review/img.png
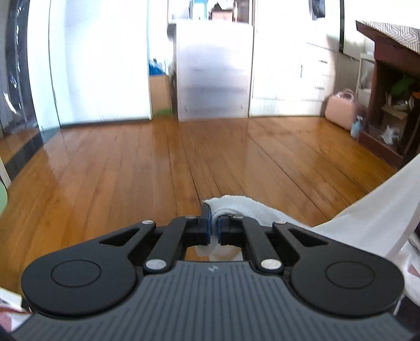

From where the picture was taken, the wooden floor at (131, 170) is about sixty-five centimetres away.
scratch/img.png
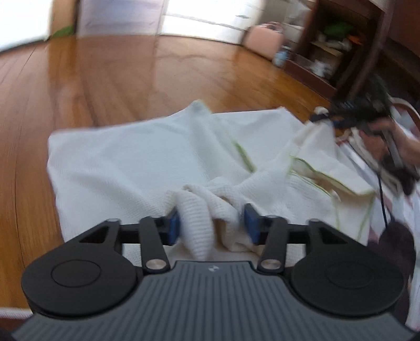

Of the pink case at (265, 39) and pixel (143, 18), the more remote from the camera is the pink case at (265, 39).
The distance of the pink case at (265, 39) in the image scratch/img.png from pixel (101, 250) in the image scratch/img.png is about one hundred forty-nine centimetres.
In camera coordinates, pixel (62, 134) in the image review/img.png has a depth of ninety-seven centimetres.
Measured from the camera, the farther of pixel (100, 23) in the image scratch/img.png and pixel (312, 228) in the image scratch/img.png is pixel (100, 23) in the image scratch/img.png.
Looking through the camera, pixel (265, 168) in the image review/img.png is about sixty-nine centimetres away.
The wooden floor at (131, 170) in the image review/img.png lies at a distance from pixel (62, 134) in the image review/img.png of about seventy-eight centimetres.
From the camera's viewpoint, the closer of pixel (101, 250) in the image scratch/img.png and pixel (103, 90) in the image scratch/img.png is pixel (101, 250) in the image scratch/img.png.
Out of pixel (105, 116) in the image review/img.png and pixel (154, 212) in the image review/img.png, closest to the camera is pixel (154, 212) in the image review/img.png.
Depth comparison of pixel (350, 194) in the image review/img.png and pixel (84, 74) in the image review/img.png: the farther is pixel (84, 74) in the image review/img.png.
